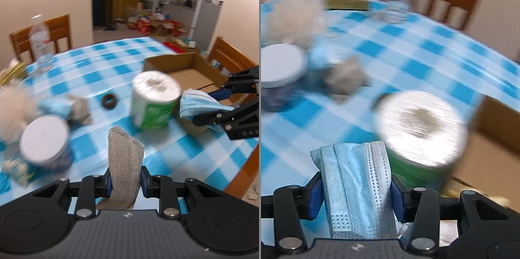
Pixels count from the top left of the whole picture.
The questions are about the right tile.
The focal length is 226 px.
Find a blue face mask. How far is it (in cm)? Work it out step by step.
Pixel: (356, 185)
Endpoints: (324, 198), (390, 187)
Span in pixels = √((390 − 324)² + (198 − 187)²) = 67 px
Actual span ≈ 3.5 cm
Depth = focal length × actual span ÷ span in pixels = 226 × 3.5 ÷ 67 = 11.8 cm
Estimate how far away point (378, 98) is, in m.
0.391
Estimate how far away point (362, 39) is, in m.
0.506
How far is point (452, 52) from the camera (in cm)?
51.1
